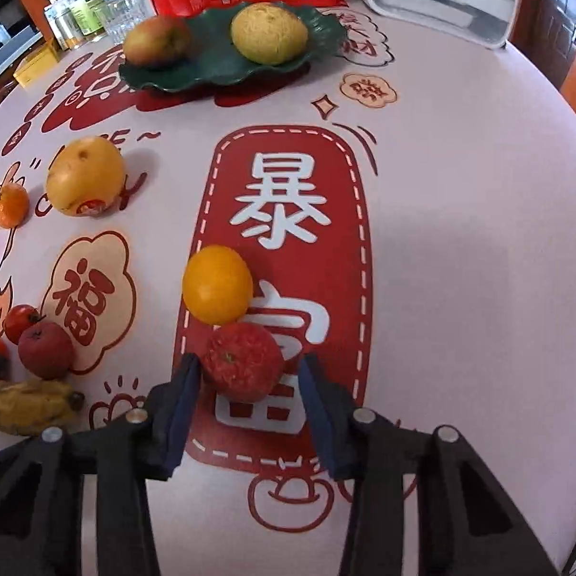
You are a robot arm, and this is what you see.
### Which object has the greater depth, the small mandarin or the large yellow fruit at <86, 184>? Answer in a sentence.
The small mandarin is more distant.

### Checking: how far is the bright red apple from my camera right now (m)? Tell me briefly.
About 0.11 m from the camera.

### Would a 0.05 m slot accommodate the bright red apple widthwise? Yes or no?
Yes.

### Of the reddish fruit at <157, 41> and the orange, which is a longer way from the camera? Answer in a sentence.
I think the reddish fruit.

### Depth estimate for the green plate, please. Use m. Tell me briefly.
0.18 m.

